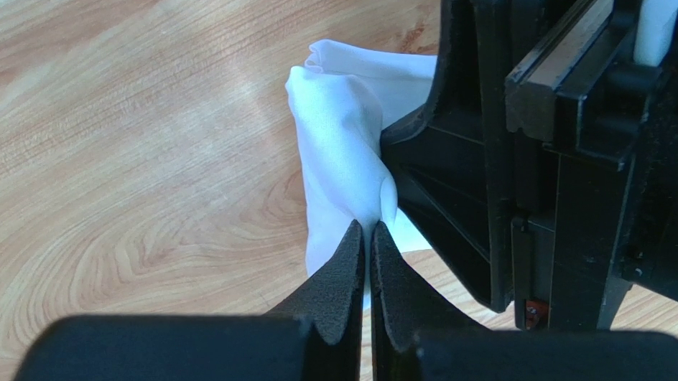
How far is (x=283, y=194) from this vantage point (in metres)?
0.199

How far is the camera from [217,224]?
0.201 meters

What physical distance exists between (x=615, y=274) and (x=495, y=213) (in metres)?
0.026

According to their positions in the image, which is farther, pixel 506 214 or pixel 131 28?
pixel 131 28

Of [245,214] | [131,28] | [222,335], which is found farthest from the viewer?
[245,214]

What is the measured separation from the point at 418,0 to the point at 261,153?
88mm

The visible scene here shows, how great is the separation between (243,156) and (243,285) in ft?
0.190

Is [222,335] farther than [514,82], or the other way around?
[514,82]

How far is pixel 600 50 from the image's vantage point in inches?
2.42

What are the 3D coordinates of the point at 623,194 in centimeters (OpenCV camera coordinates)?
(4.2, 0.1, 6.6)

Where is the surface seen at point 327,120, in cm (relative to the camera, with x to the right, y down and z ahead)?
(-0.3, -2.0, 13.4)

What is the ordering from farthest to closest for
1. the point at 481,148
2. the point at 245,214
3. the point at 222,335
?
1. the point at 245,214
2. the point at 481,148
3. the point at 222,335

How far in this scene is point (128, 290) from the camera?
20.6 centimetres

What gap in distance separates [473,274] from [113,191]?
0.144 m

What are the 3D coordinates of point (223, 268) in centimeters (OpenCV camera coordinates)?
(-4.9, 3.4, 20.6)

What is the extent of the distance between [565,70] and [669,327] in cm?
24.4

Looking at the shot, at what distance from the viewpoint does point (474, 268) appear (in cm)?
14.3

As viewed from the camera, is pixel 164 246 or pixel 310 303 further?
pixel 164 246

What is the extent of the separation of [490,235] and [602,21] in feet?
0.185

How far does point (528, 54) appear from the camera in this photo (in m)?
0.065

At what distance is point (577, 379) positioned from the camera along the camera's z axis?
0.100 feet

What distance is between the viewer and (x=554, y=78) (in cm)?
6.1

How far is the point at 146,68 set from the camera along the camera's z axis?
7.13 inches
